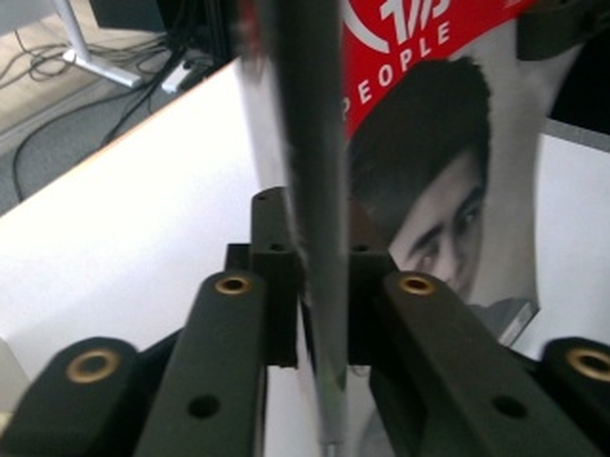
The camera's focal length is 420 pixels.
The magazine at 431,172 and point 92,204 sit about thirty-four centimetres from each other.
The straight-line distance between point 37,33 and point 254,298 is two hundred sixty-nine centimetres.
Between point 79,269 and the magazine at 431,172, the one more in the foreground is the magazine at 431,172.
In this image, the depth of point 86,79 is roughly one hundred eighty centimetres.
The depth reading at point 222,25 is one hundred fifty-two centimetres.
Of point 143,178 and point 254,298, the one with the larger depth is point 143,178.
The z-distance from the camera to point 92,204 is thirty-nine centimetres.
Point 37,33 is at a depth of two hundred nine centimetres.
